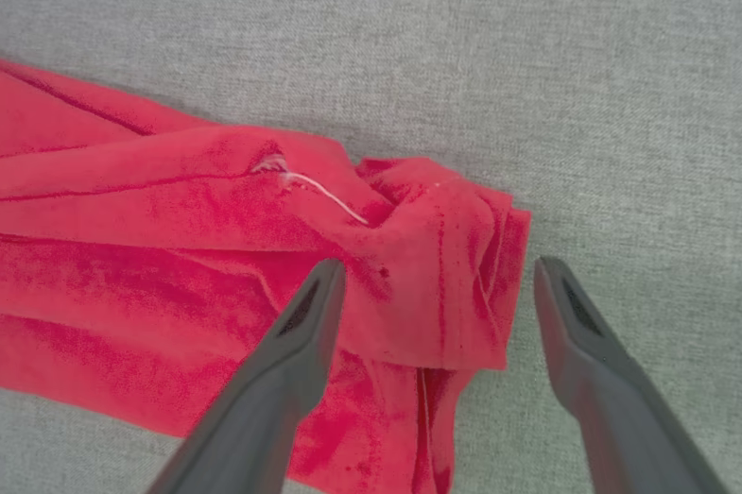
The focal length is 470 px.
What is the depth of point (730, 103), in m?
0.142
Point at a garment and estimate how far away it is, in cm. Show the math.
Location: (109, 229)
Edge pixels: (106, 414), (183, 113)
Size in pixels = √((183 - 106)² + (414 - 113)²) = 311 px
Physical size ≈ 10.5 cm
Depth = focal length · physical size / size in pixels = 470 · 10.5 / 311 = 15.9 cm
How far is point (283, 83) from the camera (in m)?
0.161
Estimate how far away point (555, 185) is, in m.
0.145
